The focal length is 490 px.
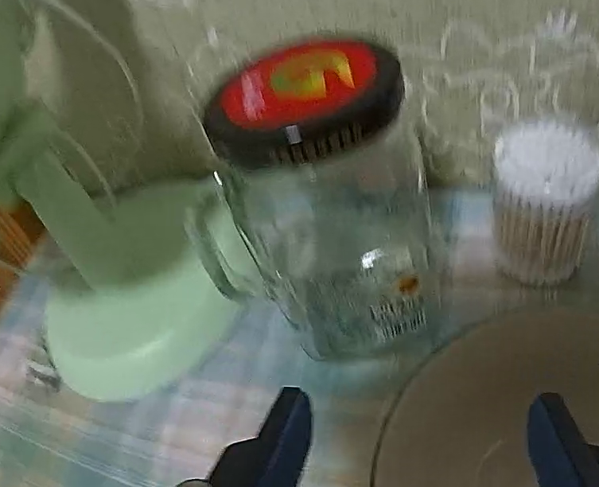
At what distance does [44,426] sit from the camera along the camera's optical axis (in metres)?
0.27

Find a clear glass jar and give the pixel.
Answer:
(348, 257)

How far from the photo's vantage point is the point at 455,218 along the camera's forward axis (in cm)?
28.2

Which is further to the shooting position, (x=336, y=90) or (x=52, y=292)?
(x=52, y=292)

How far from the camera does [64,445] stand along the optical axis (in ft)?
0.84

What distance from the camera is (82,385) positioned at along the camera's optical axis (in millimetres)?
276

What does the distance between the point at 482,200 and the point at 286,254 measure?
15.9 cm

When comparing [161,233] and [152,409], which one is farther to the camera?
[161,233]

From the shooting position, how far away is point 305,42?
0.18m

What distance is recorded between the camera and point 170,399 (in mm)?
257

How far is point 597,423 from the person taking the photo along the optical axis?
5.59 inches

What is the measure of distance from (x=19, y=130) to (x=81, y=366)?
5.60 inches

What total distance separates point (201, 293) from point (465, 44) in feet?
0.65

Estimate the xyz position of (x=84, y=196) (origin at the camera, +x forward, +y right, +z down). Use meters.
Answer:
(0.265, -0.127, -0.028)

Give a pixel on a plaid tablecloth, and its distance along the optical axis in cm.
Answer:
(110, 434), 25.3 cm

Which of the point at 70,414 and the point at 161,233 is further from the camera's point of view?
the point at 161,233

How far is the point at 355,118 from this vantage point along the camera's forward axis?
14.3 centimetres

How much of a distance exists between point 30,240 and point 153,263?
0.25 metres

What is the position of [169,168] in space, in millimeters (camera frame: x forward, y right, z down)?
(371, -103, -58)
